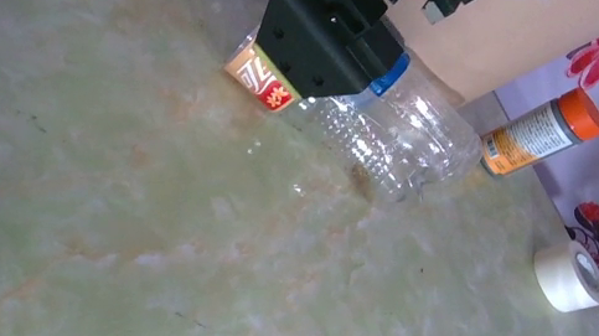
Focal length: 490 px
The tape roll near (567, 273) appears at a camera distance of 18.7 in.
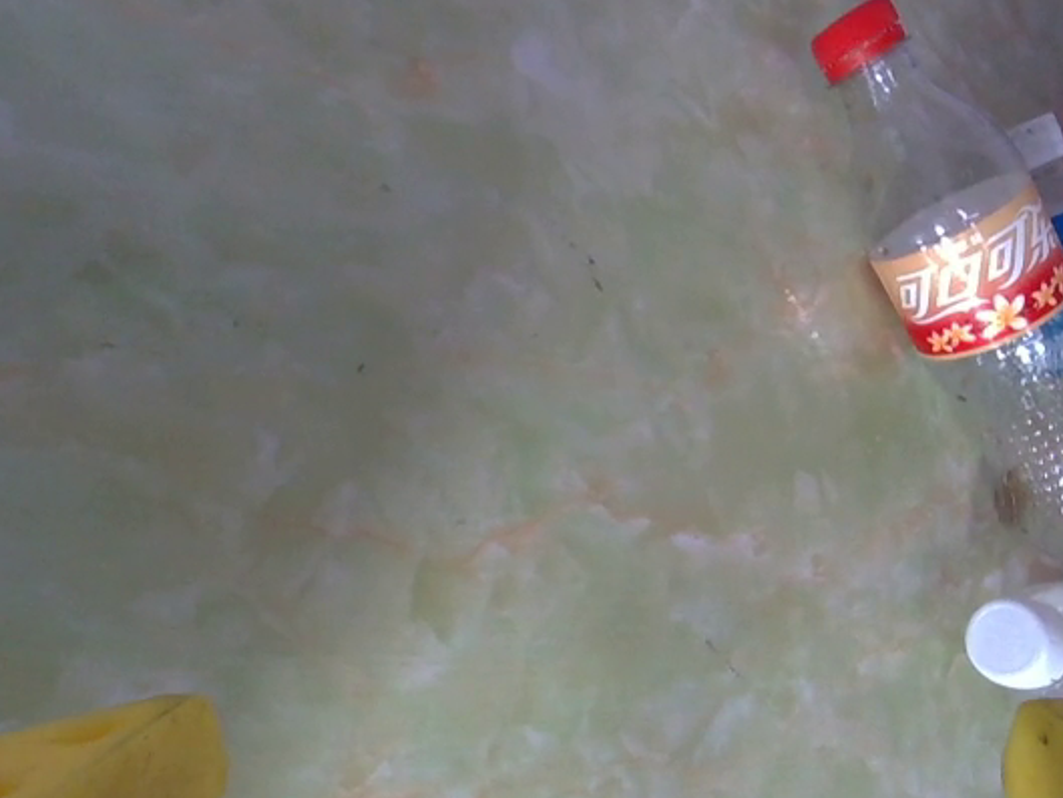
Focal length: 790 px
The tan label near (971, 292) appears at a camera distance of 11.2 in.
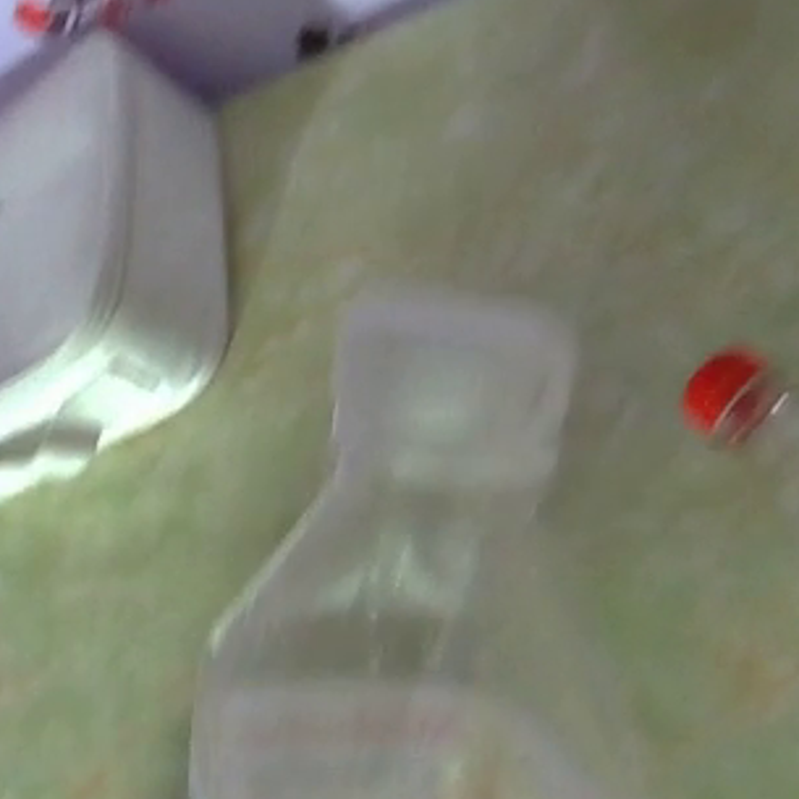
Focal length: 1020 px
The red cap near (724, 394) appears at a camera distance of 13.2 in.
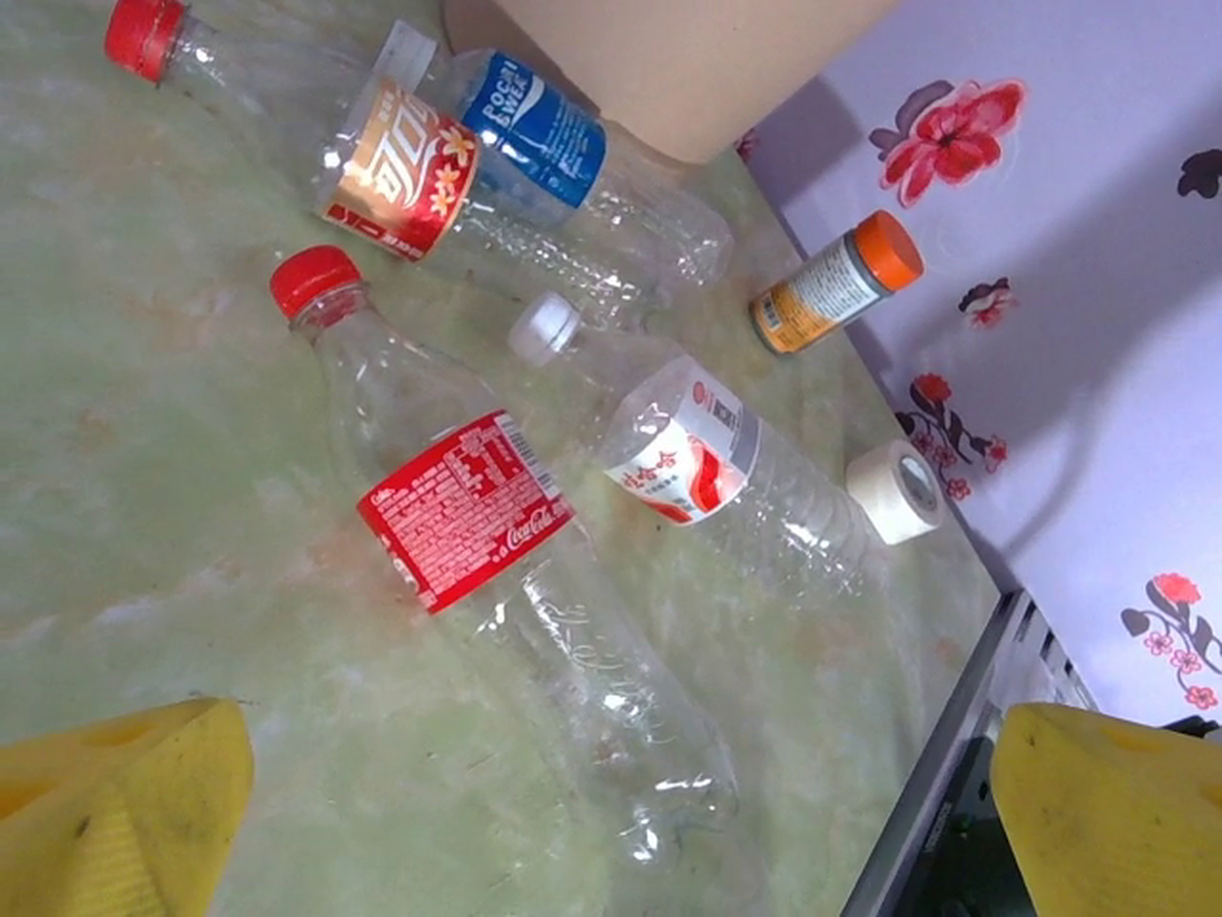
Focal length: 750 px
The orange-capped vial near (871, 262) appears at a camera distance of 18.7 in.
